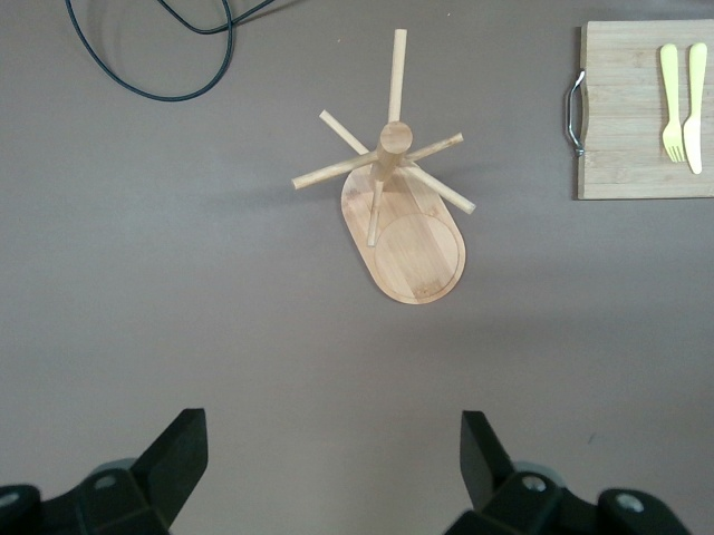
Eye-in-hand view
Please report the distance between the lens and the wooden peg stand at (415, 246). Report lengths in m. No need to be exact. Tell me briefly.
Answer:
Approximately 0.61 m.
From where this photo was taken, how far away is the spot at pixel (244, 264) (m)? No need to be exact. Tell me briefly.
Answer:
0.62 m.
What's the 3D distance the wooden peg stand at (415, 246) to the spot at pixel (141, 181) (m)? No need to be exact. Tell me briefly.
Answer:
0.40 m or so.
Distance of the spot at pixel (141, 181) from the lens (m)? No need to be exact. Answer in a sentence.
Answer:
It's about 0.60 m away.
